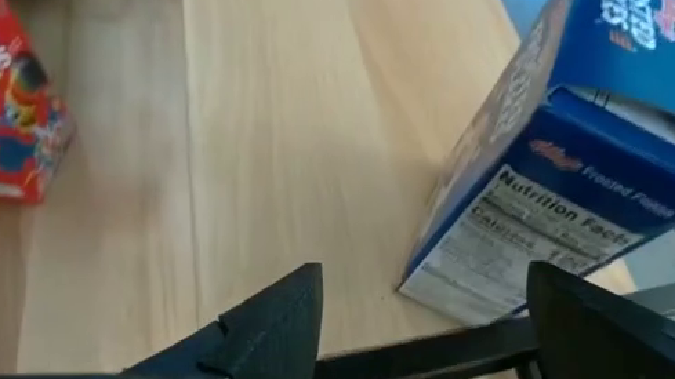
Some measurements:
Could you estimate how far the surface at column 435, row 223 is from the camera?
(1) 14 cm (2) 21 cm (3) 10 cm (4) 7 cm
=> 1
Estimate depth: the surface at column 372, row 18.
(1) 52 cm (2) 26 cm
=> 2
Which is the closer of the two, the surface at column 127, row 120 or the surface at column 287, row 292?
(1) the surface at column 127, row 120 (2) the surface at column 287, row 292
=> 2
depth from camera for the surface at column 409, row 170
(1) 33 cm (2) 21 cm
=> 2
